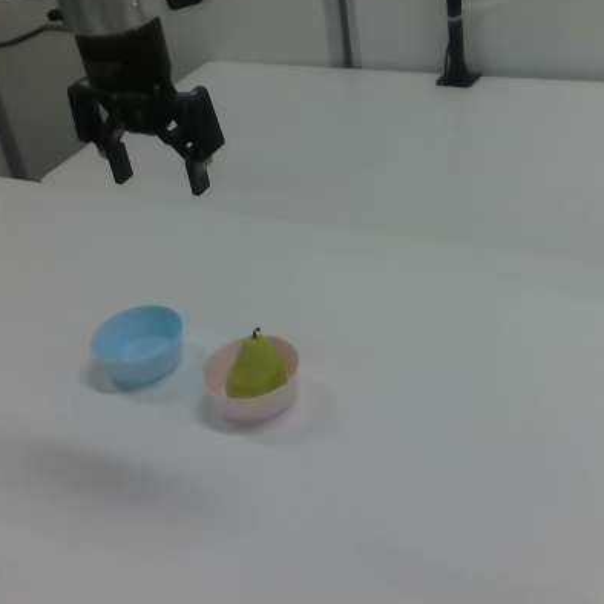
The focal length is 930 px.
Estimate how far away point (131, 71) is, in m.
0.799
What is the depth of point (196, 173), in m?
0.866
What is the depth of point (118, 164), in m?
0.910
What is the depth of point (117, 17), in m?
0.766
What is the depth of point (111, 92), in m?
0.811
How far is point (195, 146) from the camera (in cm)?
84.8
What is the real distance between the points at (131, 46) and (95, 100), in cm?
10.2
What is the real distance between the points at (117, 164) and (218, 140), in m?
0.122
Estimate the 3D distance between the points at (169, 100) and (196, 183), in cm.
8.4
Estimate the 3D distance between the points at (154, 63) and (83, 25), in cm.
6.8
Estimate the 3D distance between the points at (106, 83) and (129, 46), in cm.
4.1
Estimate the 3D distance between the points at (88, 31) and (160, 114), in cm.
9.9
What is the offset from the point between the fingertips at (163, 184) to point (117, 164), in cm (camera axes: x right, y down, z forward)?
-4.5, -2.0, 0.2
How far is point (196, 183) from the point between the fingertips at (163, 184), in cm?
5.1
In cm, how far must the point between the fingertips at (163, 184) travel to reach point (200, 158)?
7.1
